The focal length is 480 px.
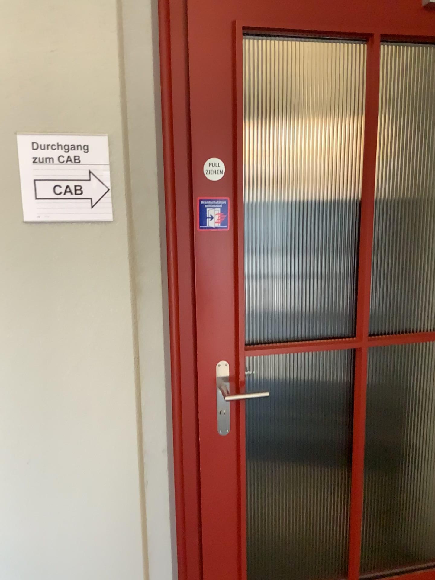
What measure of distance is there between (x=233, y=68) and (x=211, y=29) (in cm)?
11

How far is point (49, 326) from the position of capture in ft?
4.11

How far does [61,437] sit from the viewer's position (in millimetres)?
1310

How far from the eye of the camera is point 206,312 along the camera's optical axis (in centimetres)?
139

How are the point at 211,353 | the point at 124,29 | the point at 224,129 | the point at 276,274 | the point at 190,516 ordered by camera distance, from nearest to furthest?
the point at 124,29, the point at 224,129, the point at 211,353, the point at 190,516, the point at 276,274

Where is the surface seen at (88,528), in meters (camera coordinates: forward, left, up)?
(1.37, 0.37, -0.70)

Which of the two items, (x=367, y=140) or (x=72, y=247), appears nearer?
(x=72, y=247)

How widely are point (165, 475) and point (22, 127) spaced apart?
1.01m

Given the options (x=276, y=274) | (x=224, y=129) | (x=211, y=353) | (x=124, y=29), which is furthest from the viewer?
(x=276, y=274)

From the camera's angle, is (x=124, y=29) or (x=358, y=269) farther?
(x=358, y=269)

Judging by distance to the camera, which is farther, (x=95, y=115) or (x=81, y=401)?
(x=81, y=401)

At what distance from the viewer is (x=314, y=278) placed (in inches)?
164

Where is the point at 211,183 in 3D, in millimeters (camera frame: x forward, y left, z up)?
(1332, 16, 277)

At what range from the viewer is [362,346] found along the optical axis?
1481 millimetres

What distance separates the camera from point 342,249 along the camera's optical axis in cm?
428

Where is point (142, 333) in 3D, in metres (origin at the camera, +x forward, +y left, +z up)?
(1.27, 0.20, -0.13)

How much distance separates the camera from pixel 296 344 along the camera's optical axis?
1.49 meters

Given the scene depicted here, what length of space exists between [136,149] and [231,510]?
3.68 ft

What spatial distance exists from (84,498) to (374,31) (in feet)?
5.04

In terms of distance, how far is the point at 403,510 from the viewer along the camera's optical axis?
2.10 m

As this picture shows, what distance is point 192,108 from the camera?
4.26 feet

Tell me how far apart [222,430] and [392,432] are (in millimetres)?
1070

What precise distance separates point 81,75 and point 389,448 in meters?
1.95
